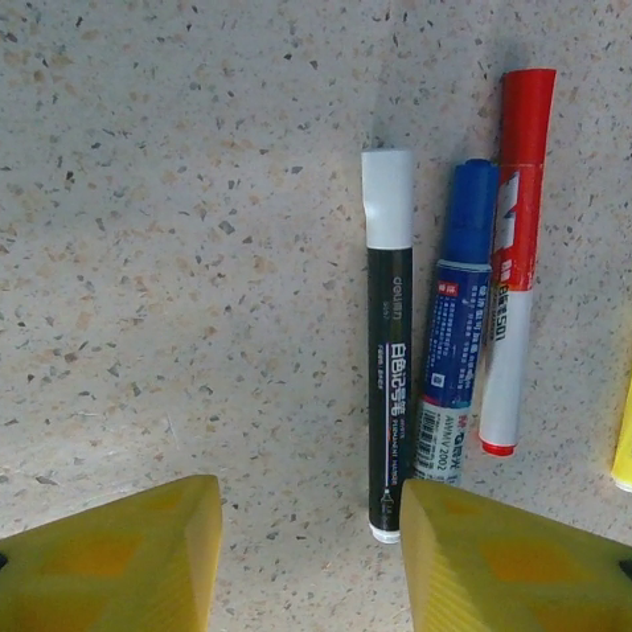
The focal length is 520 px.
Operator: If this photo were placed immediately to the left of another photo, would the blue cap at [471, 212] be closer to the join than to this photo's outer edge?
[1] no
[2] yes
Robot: [2]
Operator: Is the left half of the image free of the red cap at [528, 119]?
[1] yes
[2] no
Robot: [1]
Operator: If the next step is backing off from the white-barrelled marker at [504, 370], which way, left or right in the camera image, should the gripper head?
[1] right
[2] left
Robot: [2]
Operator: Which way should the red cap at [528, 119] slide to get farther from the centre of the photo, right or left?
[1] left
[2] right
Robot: [2]
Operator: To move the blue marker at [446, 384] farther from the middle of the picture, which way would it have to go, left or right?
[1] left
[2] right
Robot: [2]
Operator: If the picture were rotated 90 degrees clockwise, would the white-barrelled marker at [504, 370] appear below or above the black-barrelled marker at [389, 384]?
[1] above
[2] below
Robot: [2]
